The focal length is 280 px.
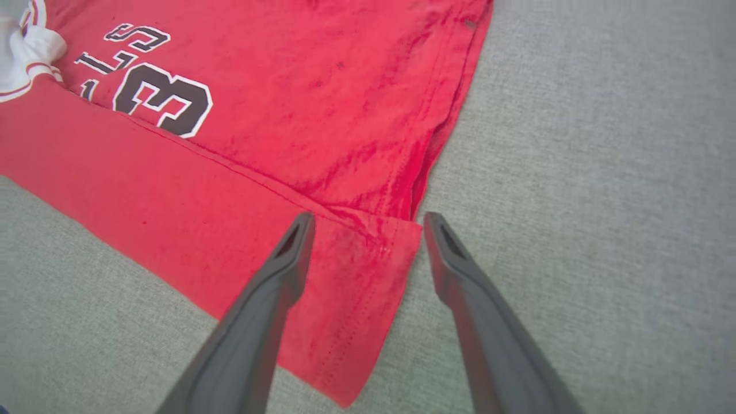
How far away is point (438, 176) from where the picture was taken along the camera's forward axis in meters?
0.146

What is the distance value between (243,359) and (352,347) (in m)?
0.076

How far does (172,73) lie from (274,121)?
9.8 cm

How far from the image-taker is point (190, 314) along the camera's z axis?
0.144 m

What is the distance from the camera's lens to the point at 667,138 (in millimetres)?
141

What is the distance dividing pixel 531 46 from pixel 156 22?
0.935ft

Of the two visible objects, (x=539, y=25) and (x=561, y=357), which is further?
(x=539, y=25)

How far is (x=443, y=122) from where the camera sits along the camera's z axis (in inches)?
6.04

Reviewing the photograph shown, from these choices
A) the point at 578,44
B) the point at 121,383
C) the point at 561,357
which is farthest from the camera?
the point at 578,44

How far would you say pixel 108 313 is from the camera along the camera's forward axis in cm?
15.3

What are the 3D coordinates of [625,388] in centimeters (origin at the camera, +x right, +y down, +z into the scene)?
(10.8, 7.7, 10.9)

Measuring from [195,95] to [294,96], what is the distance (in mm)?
70

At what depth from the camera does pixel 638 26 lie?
169 millimetres

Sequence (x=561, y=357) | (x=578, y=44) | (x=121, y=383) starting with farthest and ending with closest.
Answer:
(x=578, y=44)
(x=121, y=383)
(x=561, y=357)

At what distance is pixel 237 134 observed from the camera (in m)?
0.169

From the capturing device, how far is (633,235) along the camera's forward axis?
12.7 cm

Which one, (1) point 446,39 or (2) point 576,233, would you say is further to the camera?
(1) point 446,39

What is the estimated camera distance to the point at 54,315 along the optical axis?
159 mm

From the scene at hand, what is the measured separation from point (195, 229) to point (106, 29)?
0.229 metres

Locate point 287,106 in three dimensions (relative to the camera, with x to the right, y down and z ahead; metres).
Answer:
(-0.047, -0.059, 0.170)

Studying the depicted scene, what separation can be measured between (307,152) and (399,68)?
0.250 feet

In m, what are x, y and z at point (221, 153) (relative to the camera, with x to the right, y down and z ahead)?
(-0.086, -0.030, 0.166)

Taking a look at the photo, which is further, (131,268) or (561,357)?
(131,268)
